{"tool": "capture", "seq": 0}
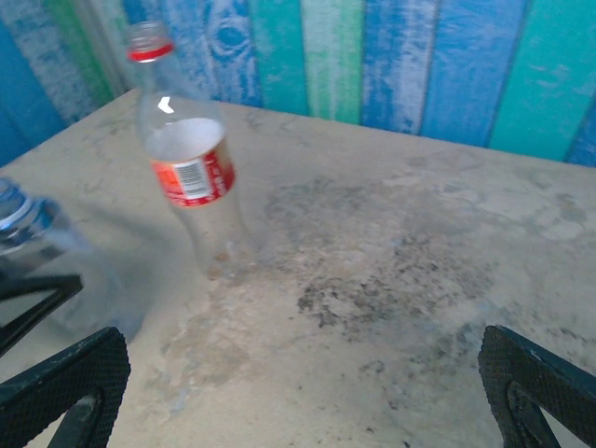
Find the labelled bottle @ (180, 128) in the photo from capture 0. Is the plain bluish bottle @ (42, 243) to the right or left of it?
left
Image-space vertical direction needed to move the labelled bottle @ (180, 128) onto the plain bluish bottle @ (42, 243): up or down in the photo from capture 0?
down
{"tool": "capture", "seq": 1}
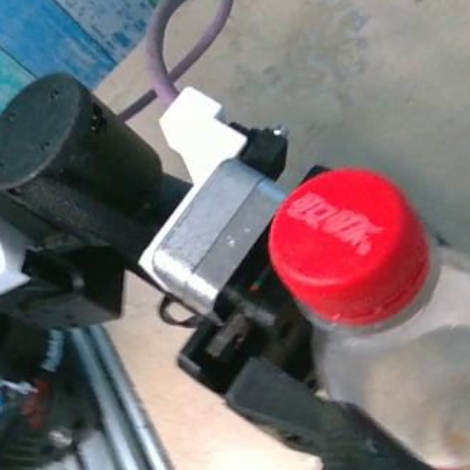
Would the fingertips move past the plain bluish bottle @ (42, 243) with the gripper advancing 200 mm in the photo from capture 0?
Yes
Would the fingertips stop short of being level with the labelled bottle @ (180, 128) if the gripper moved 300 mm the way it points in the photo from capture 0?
No
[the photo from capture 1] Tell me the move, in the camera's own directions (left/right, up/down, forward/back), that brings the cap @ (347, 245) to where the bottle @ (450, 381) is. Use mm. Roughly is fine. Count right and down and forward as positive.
[+42, +37, +43]
